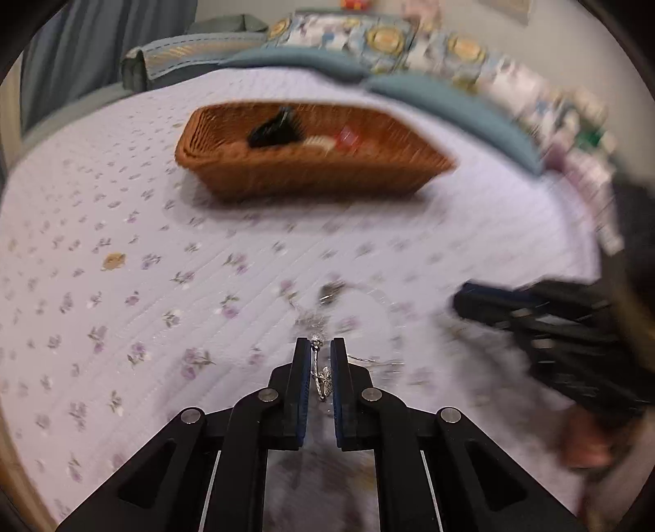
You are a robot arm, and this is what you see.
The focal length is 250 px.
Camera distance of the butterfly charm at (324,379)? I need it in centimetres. 13.3 centimetres.
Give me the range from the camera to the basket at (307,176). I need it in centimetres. 21.2 centimetres.
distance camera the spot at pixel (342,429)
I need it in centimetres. Maybe 6.7 centimetres.
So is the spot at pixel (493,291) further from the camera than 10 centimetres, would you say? yes
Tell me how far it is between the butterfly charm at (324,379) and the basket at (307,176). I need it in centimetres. That's roughly 16.8 centimetres.
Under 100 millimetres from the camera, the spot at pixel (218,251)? no
